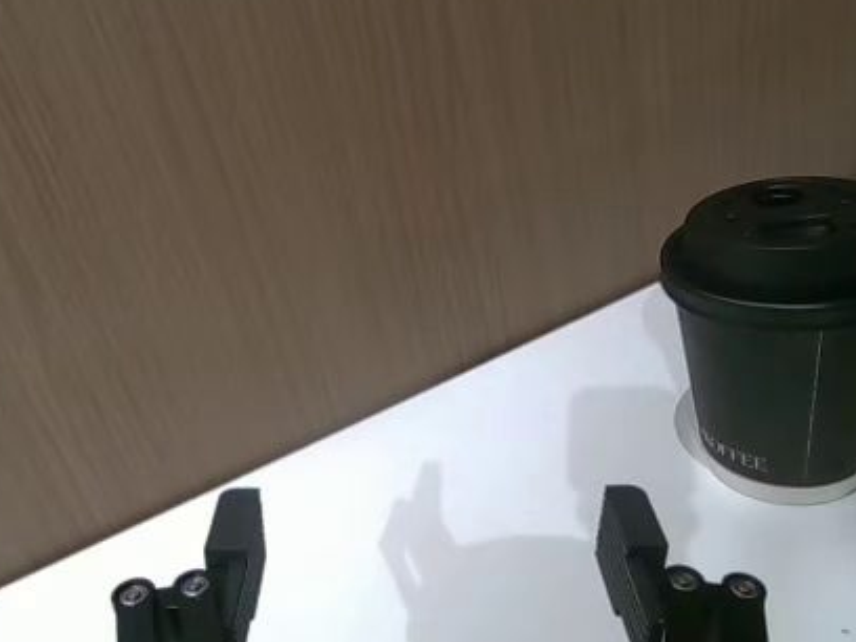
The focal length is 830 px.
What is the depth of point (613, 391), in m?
0.401
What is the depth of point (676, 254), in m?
0.295
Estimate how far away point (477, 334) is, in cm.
44.3
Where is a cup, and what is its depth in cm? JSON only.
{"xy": [802, 343], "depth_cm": 26.4}
